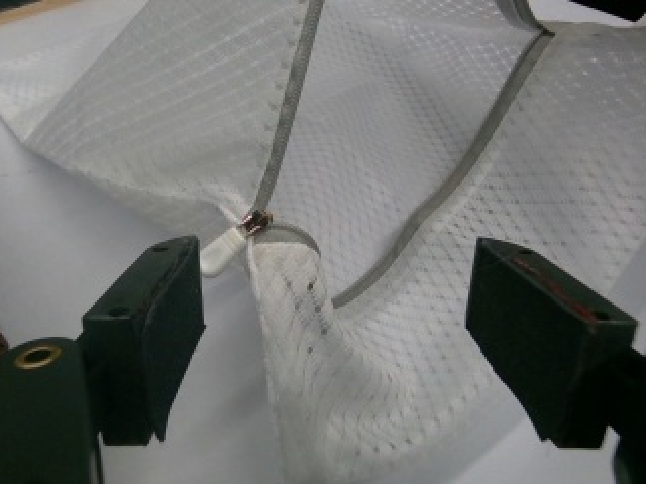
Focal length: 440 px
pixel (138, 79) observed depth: 19 cm
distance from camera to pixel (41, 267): 20 cm
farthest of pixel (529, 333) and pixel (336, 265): pixel (336, 265)
